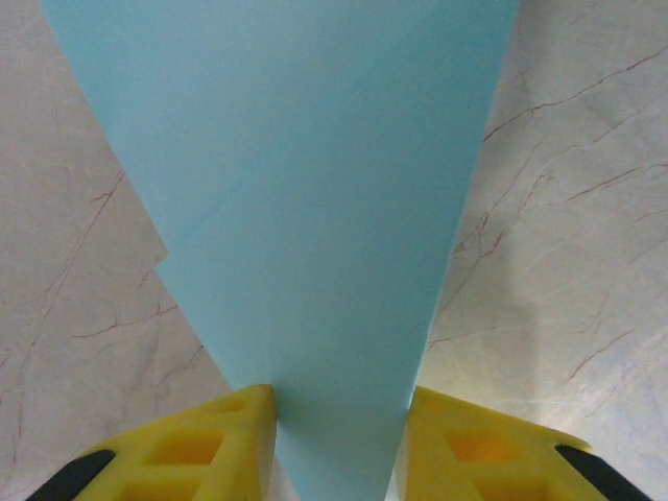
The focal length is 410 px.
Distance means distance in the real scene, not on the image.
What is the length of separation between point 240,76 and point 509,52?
0.071 meters

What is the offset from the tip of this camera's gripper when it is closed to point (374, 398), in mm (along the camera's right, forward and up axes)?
(10, 3, 1)

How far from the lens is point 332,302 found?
102mm

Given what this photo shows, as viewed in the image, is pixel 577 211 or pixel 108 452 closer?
pixel 108 452

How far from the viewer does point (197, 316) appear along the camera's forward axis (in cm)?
11.7

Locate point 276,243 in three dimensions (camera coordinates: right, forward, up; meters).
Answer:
(-0.014, 0.107, 0.002)

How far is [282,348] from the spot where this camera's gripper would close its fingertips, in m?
0.021

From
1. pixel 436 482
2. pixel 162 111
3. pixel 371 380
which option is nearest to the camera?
pixel 436 482

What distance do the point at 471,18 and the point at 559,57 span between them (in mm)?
25

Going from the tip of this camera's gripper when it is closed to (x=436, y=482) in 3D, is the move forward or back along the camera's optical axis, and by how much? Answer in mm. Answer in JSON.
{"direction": "back", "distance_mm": 36}

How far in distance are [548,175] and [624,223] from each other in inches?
0.81

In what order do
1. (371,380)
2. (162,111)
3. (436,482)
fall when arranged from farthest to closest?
(162,111) → (371,380) → (436,482)

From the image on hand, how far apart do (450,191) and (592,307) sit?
0.044 meters

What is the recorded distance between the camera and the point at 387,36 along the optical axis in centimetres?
10.1

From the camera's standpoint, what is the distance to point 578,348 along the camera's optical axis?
9.8 centimetres

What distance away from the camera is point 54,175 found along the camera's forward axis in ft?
0.424

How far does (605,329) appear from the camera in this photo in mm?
97

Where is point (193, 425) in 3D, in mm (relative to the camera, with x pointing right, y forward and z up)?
(-24, 72, -31)

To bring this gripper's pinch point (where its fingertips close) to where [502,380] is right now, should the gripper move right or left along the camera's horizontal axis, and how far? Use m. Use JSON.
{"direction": "right", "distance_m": 0.042}

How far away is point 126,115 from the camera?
12.2 cm

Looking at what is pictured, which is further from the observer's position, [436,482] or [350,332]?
[350,332]

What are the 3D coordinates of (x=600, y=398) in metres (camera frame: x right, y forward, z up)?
(0.065, 0.096, -0.035)

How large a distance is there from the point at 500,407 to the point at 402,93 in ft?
0.267

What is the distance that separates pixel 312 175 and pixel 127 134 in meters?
0.061

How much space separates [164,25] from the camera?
118 millimetres

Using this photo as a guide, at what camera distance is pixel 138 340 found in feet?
0.398

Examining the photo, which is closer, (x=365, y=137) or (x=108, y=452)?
(x=108, y=452)
